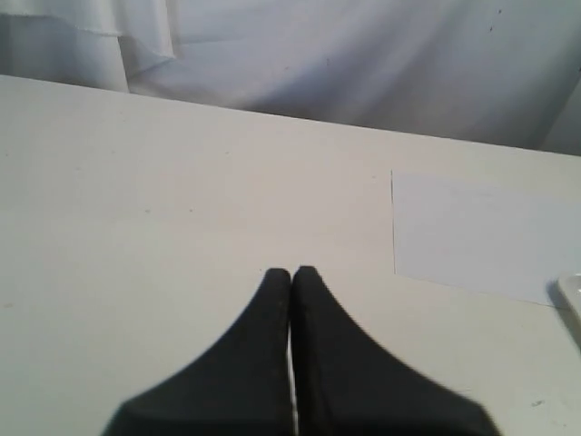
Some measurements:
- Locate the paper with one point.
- x=481, y=235
